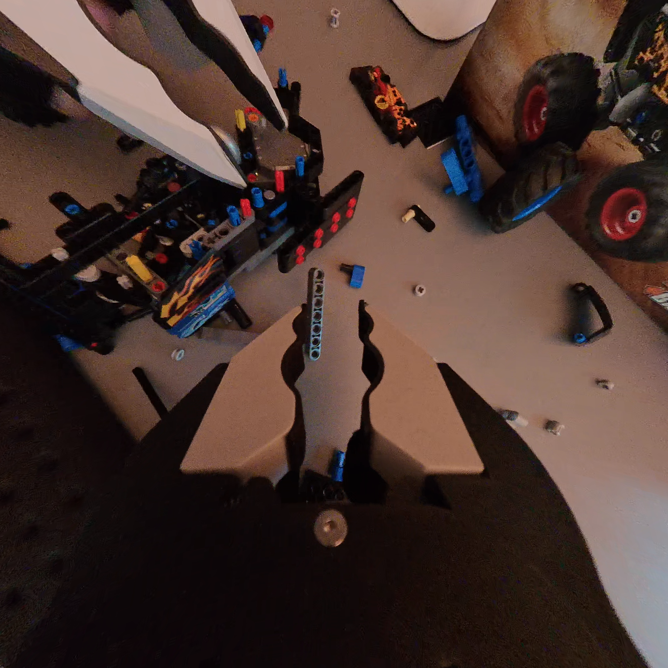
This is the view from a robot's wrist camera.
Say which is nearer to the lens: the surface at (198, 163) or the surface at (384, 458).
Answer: The surface at (384, 458).
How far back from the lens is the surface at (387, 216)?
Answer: 0.205 m.
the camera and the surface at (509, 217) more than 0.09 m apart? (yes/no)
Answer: Yes.
